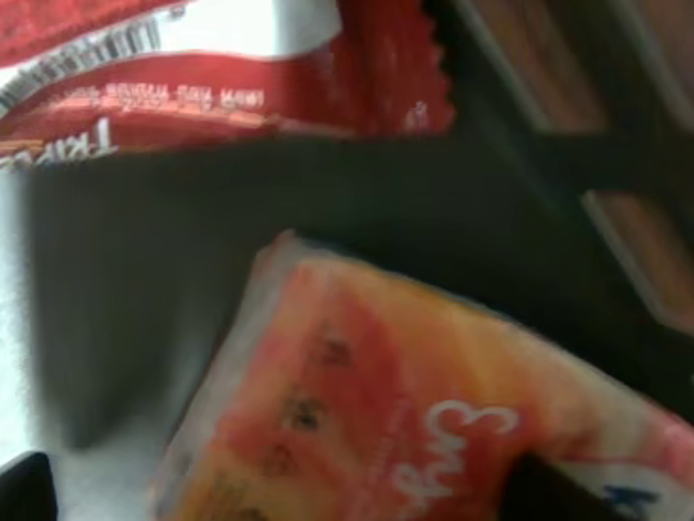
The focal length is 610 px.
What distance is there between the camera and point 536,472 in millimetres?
87

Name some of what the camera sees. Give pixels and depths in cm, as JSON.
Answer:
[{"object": "orange packet", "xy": [402, 425], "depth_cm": 8.4}, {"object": "red snack packet", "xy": [8, 46], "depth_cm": 6.4}]

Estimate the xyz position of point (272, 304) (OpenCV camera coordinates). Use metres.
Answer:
(-0.010, 0.006, 0.083)

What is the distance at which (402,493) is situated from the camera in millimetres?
86

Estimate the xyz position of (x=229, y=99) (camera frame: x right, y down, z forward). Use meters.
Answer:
(-0.014, -0.019, 0.073)

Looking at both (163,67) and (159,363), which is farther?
(159,363)

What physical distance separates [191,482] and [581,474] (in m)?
0.055

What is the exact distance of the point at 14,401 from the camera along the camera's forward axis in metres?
0.091

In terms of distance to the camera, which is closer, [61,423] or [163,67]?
[163,67]

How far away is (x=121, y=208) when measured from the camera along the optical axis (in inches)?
3.45

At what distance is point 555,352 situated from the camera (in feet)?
0.289

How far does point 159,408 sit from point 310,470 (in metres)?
0.030

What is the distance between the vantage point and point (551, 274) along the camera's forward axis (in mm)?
103

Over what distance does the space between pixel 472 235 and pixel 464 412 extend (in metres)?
0.030

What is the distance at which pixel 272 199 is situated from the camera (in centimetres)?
9.2

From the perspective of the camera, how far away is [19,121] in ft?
0.230

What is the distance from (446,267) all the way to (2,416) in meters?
0.075
